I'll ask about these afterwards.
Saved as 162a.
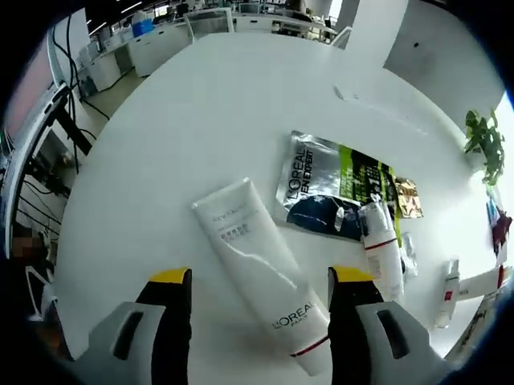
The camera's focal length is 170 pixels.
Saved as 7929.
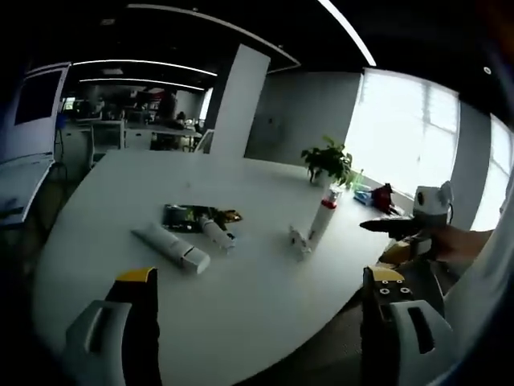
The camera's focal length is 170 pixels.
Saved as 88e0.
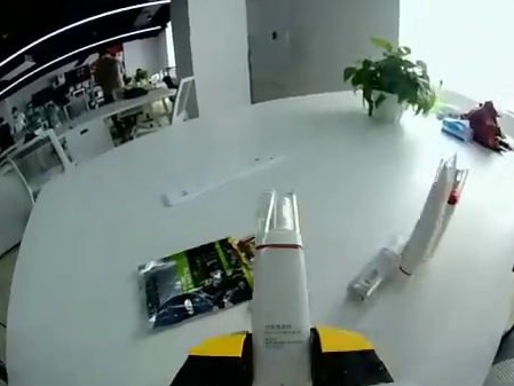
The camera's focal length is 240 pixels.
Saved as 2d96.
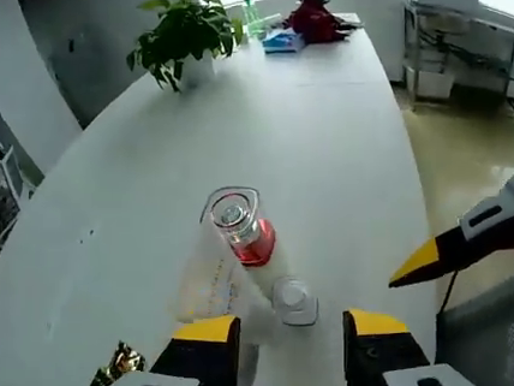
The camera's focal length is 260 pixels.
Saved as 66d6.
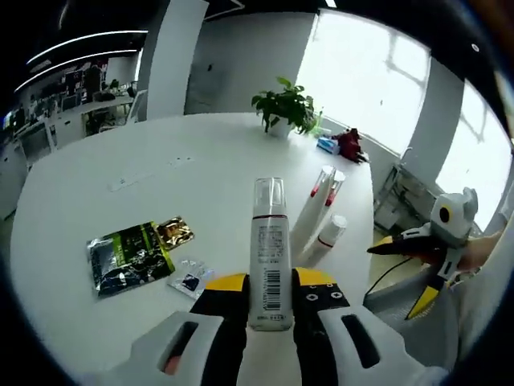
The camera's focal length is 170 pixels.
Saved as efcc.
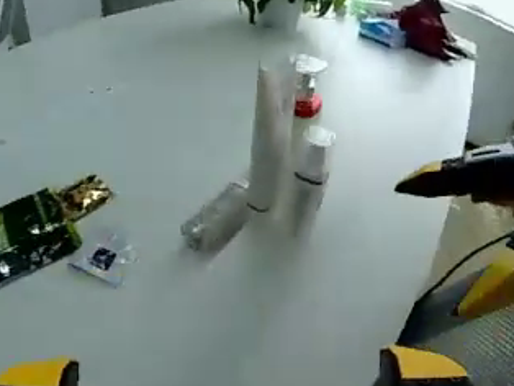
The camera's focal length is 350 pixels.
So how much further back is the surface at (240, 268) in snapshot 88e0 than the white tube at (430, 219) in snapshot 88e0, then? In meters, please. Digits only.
0.124
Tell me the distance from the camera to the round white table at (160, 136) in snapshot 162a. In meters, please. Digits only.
0.195
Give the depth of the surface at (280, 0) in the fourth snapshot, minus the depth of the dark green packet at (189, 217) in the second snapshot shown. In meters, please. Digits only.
1.225
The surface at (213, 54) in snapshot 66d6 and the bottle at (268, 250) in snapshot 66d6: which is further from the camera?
surface at (213, 54) in snapshot 66d6
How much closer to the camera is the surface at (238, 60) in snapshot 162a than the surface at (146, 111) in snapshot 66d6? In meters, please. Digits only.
1.635
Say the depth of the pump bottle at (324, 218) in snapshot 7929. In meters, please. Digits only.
0.402
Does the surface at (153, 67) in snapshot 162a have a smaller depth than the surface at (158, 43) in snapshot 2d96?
nope
